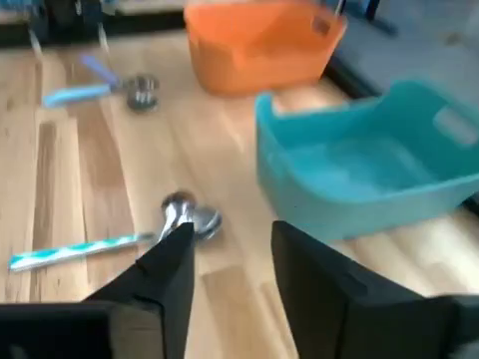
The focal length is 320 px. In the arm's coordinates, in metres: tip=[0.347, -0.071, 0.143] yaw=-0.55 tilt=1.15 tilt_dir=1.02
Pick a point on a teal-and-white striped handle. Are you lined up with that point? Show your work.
Teal-and-white striped handle: at (40, 258)
Going straight down, the gripper lands: below the picture
Gap right in the picture ≈ -0.143 m
Gap up in the picture ≈ 0.079 m
Picture right, in the arm's axes = (cos(yaw), sin(yaw)) = (cos(-0.55), sin(-0.55)) = (0.853, -0.523)
Picture up, in the arm's axes = (-sin(yaw), cos(yaw)) = (0.523, 0.853)
Move = gap right · picture right + gap up · picture up = -0.143 · (0.853, -0.523) + 0.079 · (0.523, 0.853) = (-0.081, 0.142) m
New position = tip + move = (0.347, -0.071) + (-0.081, 0.142) = (0.266, 0.071) m
Length of the move = √((-0.081)² + 0.142²) = 0.163 m
Lined up (within 0.02 m)? 0.163 ≥ 0.02, so no
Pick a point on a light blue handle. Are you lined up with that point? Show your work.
Light blue handle: at (77, 94)
Going straight down, the gripper lands: below the picture
Gap right in the picture ≈ -0.180 m
Gap up in the picture ≈ 0.324 m
Picture right, in the arm's axes = (cos(yaw), sin(yaw)) = (cos(-0.55), sin(-0.55)) = (0.853, -0.523)
Picture up, in the arm's axes = (-sin(yaw), cos(yaw)) = (0.523, 0.853)
Move = gap right · picture right + gap up · picture up = -0.180 · (0.853, -0.523) + 0.324 · (0.523, 0.853) = (0.016, 0.371) m
New position = tip + move = (0.347, -0.071) + (0.016, 0.371) = (0.363, 0.300) m
Length of the move = √(0.016² + 0.371²) = 0.371 m
Lined up (within 0.02 m)? 0.371 ≥ 0.02, so no
